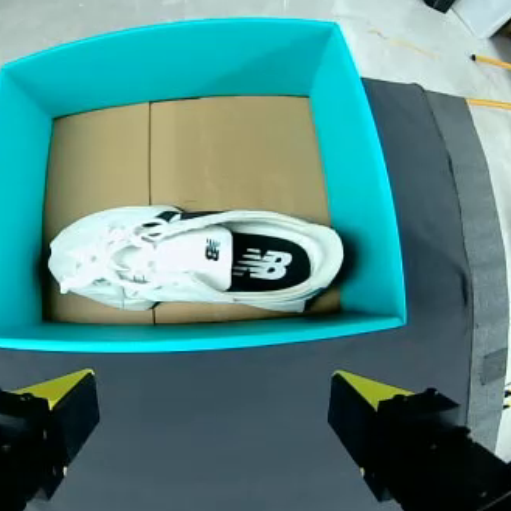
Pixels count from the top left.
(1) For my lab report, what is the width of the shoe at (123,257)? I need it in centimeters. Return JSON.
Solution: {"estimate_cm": 7.3}
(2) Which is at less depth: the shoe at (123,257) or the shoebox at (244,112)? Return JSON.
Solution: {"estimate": "shoe"}
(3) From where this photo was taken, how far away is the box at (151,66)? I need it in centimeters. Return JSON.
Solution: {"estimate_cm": 31.3}
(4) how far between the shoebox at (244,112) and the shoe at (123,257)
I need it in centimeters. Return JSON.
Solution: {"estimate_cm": 24.0}
